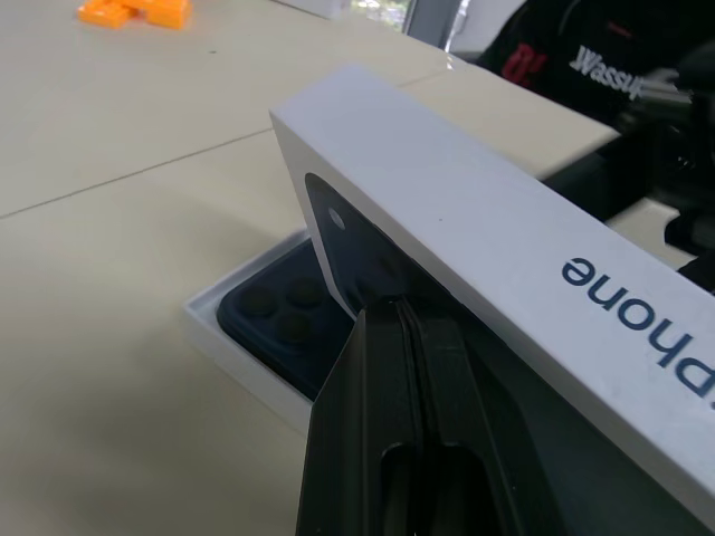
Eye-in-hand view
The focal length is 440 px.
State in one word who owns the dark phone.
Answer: Unknown
For the log: distance between point (87, 328) and point (342, 114)? Answer in cm.
Answer: 12.6
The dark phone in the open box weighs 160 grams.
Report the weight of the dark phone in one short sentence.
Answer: The dark phone weighs 160 grams.
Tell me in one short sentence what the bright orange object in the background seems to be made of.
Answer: The orange object seems to be made of plastic.
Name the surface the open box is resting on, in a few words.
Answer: A pale, cream-coloured tabletop
Is it the case that the slim dark navy phone seen at (274, 318) lies farther from the camera than the white rectangular cardboard lid seen at (469, 247)? Reply YES or NO.
Answer: YES
How far would I have to move to get from point (404, 324) to the slim dark navy phone seen at (274, 318) in a straight line? Answer in cm.
Answer: 9.5
Checking: how far is the white cardboard box seen at (218, 328) from the white rectangular cardboard lid seen at (469, 247)? Answer in cm.
Answer: 11.3
